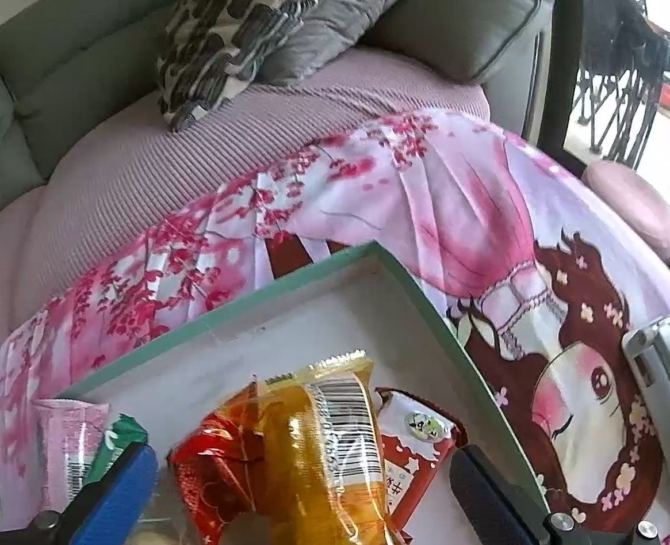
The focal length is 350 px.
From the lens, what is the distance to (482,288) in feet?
0.724

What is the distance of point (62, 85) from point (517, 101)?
37.95 inches

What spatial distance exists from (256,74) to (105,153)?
0.898 feet

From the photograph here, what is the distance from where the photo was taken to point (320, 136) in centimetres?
38.5

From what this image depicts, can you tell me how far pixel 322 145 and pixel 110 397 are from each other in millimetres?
307

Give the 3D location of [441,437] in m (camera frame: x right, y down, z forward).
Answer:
(0.052, 0.074, 0.147)

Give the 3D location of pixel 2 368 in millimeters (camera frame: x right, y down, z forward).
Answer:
(-374, 85, 256)

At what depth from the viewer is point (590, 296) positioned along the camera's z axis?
0.673 feet

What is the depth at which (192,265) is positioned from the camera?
281 millimetres

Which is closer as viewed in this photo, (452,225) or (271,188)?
(452,225)

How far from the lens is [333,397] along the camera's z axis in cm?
12.8

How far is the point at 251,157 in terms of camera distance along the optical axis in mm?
373

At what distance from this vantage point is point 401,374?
0.194m

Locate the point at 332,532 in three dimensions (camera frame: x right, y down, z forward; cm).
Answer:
(0.1, 8.6, 9.5)

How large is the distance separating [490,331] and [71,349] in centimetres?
33.7

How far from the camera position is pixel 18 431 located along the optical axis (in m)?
0.204

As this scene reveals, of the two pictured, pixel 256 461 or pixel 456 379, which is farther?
pixel 456 379

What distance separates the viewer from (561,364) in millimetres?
179

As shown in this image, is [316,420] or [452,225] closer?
[316,420]

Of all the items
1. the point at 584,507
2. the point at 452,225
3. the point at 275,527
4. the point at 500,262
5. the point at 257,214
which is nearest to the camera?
the point at 275,527

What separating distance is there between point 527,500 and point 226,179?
0.370m

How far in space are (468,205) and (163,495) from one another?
0.971 feet

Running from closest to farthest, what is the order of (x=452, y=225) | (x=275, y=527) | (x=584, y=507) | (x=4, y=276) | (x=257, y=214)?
(x=275, y=527) → (x=584, y=507) → (x=452, y=225) → (x=257, y=214) → (x=4, y=276)
